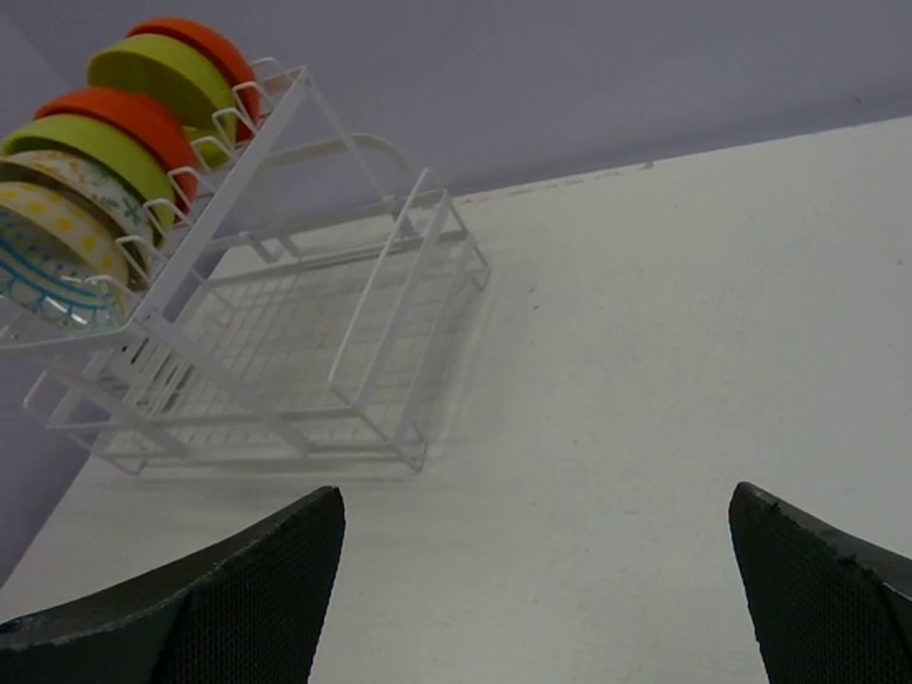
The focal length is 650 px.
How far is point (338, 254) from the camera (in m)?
0.780
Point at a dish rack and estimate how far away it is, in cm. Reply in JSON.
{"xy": [295, 351], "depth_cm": 74.9}
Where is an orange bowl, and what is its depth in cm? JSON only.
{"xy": [189, 32], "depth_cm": 50.0}
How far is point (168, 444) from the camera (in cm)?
66.3
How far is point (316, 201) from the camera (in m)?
0.912
